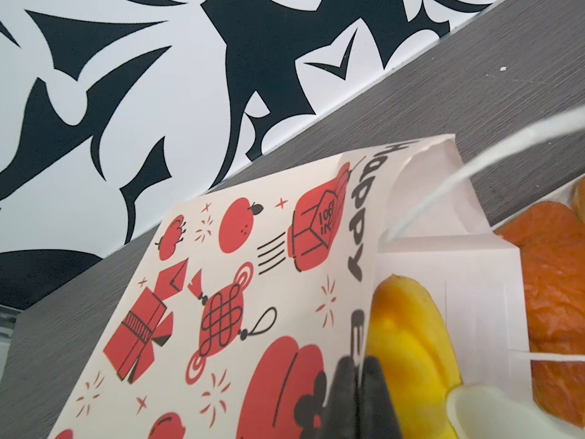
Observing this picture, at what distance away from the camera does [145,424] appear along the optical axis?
0.181 m

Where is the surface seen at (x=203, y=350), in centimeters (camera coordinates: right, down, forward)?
(-4.3, 6.1, 18.0)

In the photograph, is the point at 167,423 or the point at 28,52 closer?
the point at 167,423

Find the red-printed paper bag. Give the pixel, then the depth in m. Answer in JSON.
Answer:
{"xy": [233, 293], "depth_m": 0.188}

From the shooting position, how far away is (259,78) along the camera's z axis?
42.8 cm

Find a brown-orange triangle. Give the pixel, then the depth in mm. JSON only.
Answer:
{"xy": [556, 308], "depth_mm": 180}

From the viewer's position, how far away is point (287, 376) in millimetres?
130

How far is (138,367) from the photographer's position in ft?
0.695

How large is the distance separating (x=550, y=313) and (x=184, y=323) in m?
0.225

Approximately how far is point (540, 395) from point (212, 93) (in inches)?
17.22

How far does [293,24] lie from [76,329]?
448 mm

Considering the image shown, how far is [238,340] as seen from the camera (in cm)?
16.4

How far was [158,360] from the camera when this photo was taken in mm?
203

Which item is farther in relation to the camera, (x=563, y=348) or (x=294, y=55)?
(x=294, y=55)

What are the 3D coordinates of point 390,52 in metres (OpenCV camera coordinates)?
(0.147, -0.233, 0.444)

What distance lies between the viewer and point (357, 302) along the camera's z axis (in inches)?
3.99

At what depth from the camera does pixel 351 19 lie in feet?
1.321

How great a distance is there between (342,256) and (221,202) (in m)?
0.141

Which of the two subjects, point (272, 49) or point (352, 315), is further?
point (272, 49)
